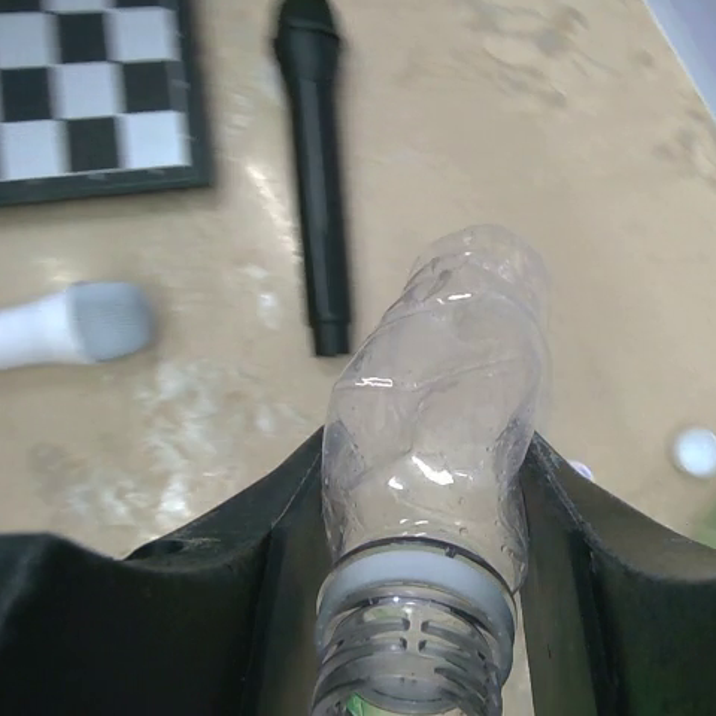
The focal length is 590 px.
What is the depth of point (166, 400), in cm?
36.4
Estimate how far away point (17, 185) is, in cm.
34.7
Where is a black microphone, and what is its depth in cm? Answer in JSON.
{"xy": [306, 41], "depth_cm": 35.7}
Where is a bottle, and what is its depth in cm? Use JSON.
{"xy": [434, 402], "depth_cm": 12.6}
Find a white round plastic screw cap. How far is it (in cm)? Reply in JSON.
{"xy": [697, 451], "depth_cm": 39.0}
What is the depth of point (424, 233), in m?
0.40
